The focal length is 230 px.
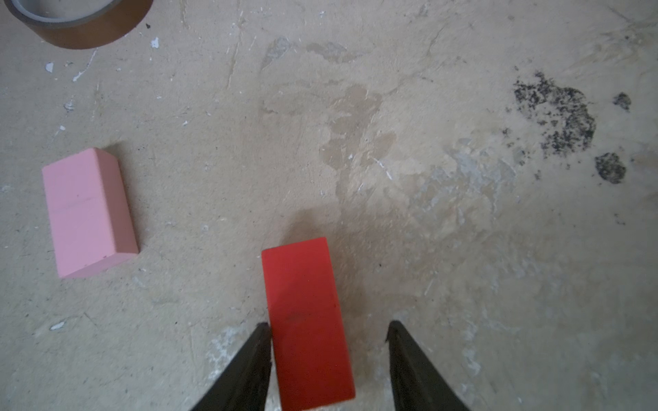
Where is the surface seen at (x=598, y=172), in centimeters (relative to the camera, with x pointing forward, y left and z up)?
(14.2, -16.6, 1.9)

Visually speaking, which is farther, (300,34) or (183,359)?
(300,34)

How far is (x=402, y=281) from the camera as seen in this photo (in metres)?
0.13

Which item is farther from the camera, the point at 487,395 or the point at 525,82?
the point at 525,82

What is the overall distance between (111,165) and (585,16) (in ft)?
1.10

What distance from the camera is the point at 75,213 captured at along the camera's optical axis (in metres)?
0.12

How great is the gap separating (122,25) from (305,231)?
18.7cm

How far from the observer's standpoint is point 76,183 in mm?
125

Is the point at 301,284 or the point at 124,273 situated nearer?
the point at 301,284

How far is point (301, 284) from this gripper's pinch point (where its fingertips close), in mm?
22

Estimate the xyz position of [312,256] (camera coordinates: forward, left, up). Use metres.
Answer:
(0.102, 0.007, -0.022)

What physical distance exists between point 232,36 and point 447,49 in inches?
5.97

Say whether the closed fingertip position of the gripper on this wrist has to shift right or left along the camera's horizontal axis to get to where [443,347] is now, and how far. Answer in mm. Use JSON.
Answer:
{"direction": "right", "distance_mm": 61}

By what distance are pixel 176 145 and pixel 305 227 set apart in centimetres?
9.6

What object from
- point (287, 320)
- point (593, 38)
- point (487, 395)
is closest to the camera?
point (287, 320)

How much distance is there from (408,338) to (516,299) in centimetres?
8.5

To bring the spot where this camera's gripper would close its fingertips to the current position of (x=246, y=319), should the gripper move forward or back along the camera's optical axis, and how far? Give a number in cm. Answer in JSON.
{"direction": "forward", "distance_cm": 2.9}

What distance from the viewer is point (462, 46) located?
16.3 cm

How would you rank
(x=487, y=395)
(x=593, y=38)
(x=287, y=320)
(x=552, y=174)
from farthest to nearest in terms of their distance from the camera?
(x=593, y=38) > (x=552, y=174) > (x=487, y=395) > (x=287, y=320)

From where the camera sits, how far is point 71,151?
0.14 metres

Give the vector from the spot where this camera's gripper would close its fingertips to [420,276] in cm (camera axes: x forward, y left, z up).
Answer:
(3.4, -5.2, 1.3)

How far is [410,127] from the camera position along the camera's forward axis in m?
0.15

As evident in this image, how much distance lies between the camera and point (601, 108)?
15.2cm

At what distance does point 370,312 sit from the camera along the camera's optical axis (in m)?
0.12

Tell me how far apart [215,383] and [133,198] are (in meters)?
0.12

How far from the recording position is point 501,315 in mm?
124

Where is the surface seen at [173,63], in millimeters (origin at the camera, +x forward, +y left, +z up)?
(159, 106, 91)
